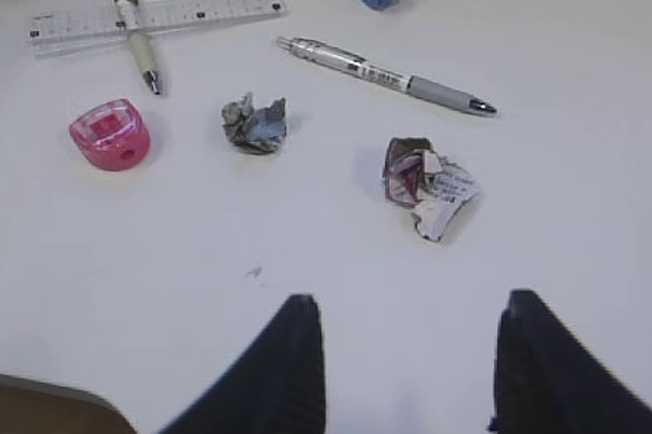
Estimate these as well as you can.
Operator: Is the gripper going to be short of the translucent pink plastic sharpener even after moving 10 centimeters in the direction it points? True or false?
Robot: true
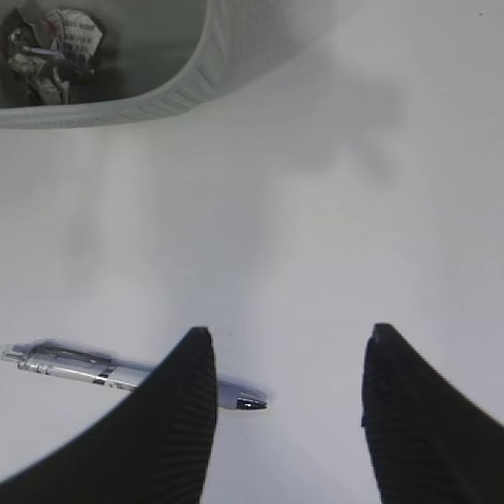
Operator: Is the gripper going to be short of the grey pen even after moving 30 centimeters in the direction it points? True or false?
Robot: false
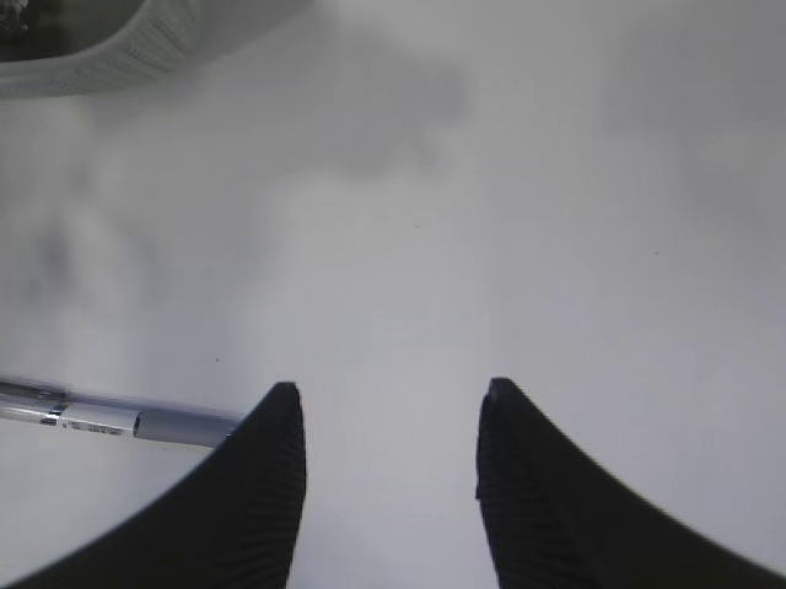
Operator: Is the gripper going to be short of the pen holder seen at (145, 43) even after moving 4 centimeters in the direction it points? True or false?
Robot: true
